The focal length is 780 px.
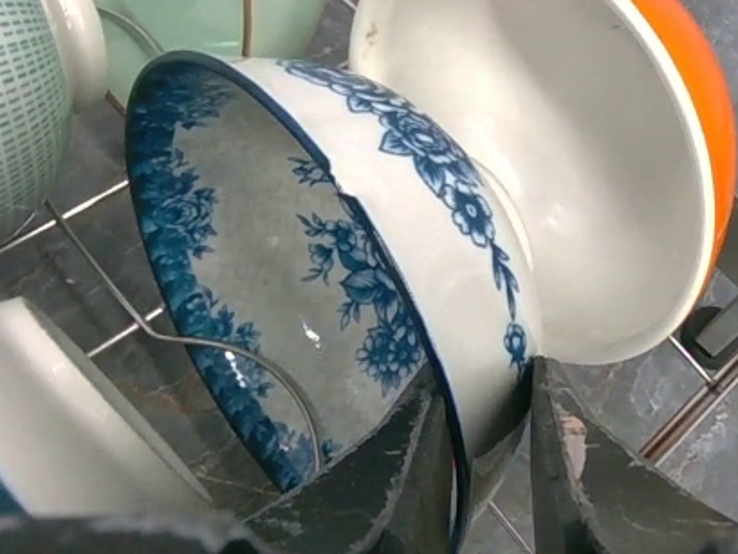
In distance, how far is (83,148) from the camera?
297 millimetres

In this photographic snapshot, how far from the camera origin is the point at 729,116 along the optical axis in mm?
168

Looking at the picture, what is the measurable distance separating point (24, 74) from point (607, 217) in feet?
0.472

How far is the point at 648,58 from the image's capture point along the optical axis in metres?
0.146

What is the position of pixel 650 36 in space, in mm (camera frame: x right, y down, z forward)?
(54, -46, 143)

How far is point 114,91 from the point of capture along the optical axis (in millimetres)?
257

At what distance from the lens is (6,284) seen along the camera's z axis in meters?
0.273

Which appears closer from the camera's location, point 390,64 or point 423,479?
point 423,479

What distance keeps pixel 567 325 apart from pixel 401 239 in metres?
0.100

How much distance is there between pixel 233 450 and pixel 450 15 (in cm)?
14.6

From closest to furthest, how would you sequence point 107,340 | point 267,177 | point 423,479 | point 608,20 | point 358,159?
point 423,479 → point 358,159 → point 608,20 → point 267,177 → point 107,340

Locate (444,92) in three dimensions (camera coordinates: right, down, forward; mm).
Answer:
(22, -53, 222)

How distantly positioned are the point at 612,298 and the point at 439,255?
0.090m

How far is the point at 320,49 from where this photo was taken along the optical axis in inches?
12.92

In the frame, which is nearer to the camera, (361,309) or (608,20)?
(608,20)

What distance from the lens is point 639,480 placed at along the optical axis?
0.082 meters

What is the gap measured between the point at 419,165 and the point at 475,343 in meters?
0.031

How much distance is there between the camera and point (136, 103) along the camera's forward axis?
177mm

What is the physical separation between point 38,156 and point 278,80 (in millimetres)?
89

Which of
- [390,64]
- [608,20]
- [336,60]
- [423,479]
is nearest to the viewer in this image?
[423,479]

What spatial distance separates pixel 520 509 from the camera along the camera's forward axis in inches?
2.98

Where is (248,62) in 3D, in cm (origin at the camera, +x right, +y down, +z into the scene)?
(-2.1, -3.8, 14.3)

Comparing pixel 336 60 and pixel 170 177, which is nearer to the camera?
pixel 170 177
